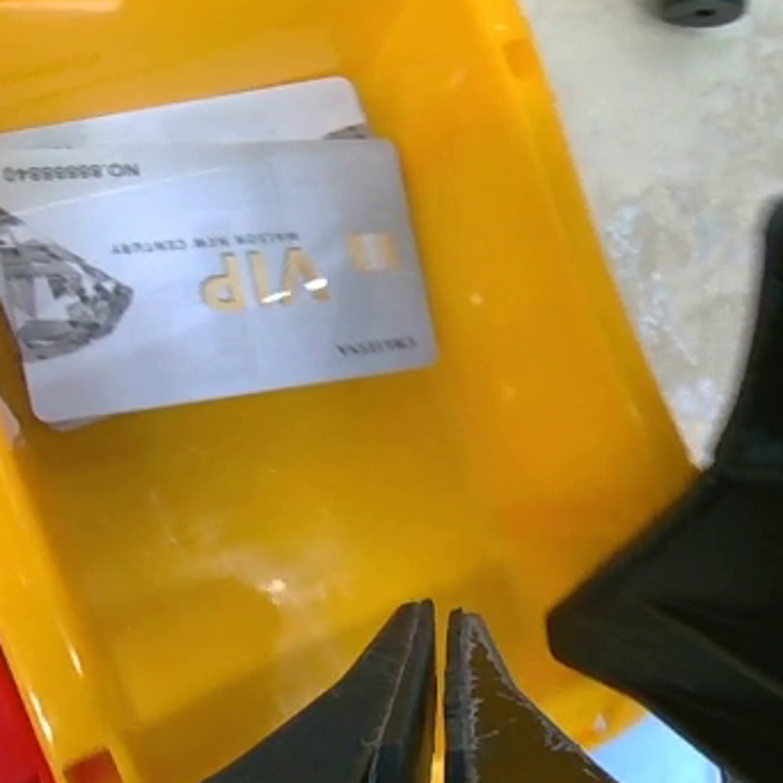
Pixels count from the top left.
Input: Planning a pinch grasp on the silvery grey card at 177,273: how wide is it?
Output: 5.1 centimetres.
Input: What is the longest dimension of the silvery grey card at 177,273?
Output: 8.3 centimetres.
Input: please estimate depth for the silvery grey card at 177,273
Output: 17.9 centimetres.
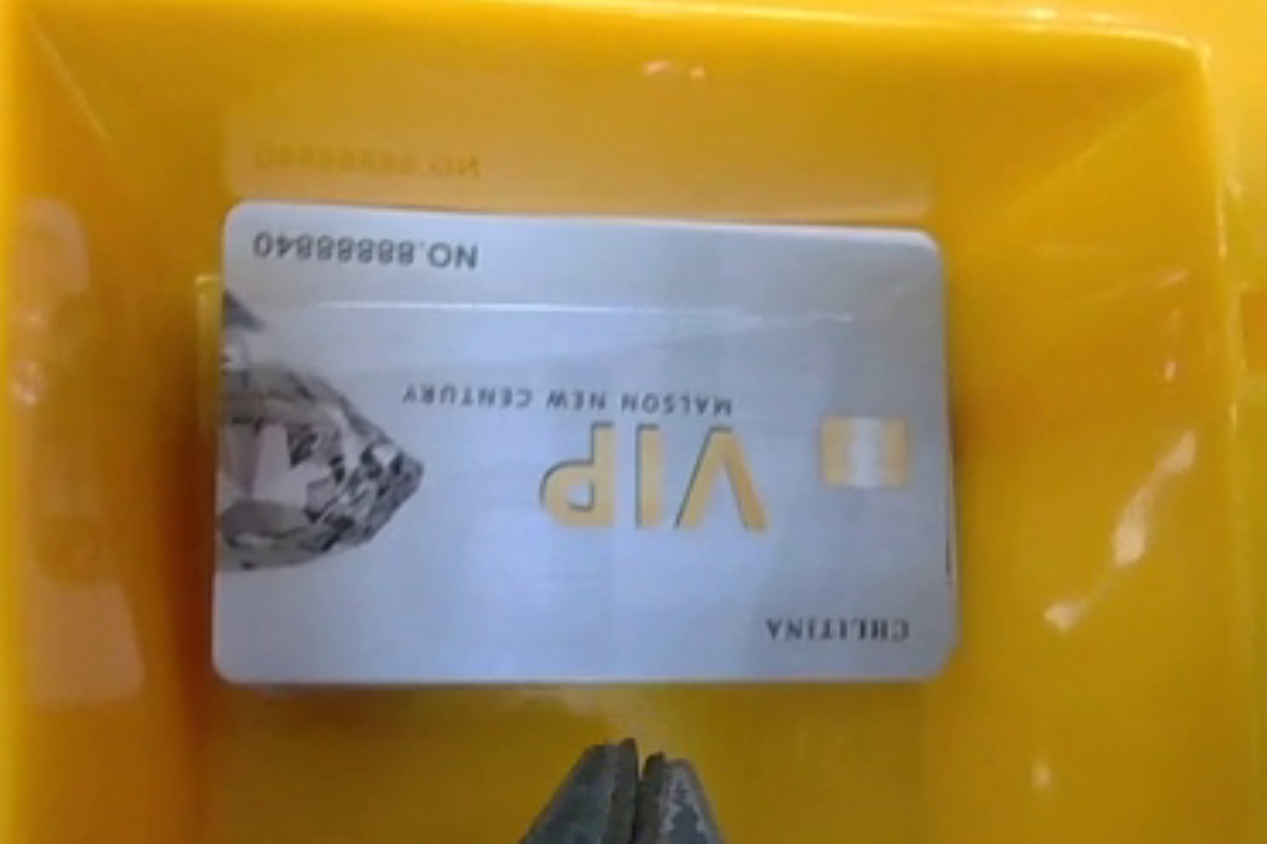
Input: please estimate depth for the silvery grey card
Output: 15.4 centimetres.
